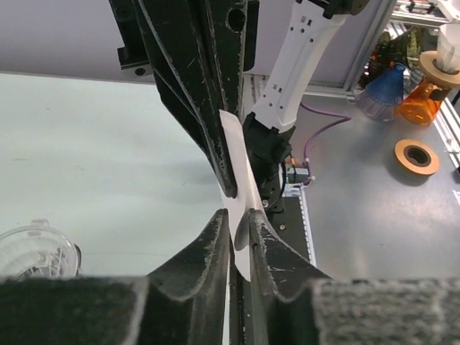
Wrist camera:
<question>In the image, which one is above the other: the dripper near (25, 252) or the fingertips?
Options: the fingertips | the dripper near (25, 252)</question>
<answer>the fingertips</answer>
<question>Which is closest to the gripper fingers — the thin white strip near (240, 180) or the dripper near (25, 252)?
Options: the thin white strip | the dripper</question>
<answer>the thin white strip</answer>
